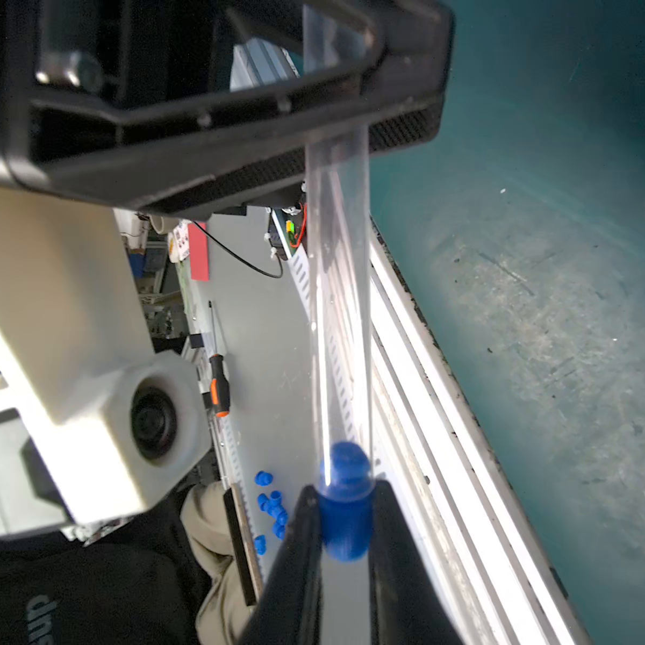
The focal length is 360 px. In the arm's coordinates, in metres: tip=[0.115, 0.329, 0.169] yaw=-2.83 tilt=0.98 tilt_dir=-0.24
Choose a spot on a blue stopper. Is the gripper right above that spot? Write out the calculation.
Blue stopper: pixel (353, 509)
Going straight down, the gripper lands at: (574, 401)
Gap right in the image ~ 0.014 m (as if seen from straight overhead; perspective puts the point's pixel left of the landing spot)
Gap up in the image ~ 0.008 m (as if seen from straight overhead; perspective puts the point's pixel below the landing spot)
Image right, in the arm's axes = (cos(yaw), sin(yaw)) = (cos(-2.83), sin(-2.83)) = (-0.952, -0.307)
Image up, in the arm's axes = (-sin(yaw), cos(yaw)) = (0.307, -0.952)
Move = gap right * image right + gap up * image up = 0.014 * (-0.952, -0.307) + 0.008 * (0.307, -0.952) = (-0.011, -0.012) m
Goal = tip + move = (0.115, 0.329) + (-0.011, -0.012) = (0.104, 0.317) m
Distance to move = sqrt((-0.011)**2 + (-0.012)**2) = 0.016 m
Lined up (within 0.02 m)? 0.016 < 0.02, so yes
